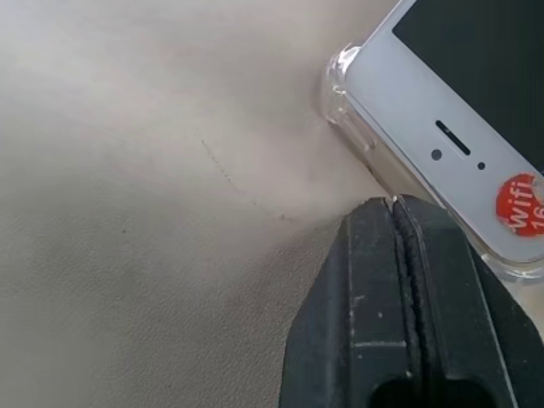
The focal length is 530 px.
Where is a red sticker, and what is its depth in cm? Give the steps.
Pixel: (525, 209)
Edge pixels: (506, 182), (542, 234)
Size in the image = sqrt((542 - 506)**2 + (234 - 182)**2) = 63 px
Real size ~ 1.1 cm
Distance from the camera = focal length * real size / size in the image = 530 * 1.1 / 63 = 9.3 cm
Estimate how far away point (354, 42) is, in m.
0.123
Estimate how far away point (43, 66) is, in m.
0.111
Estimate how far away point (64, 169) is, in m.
0.100
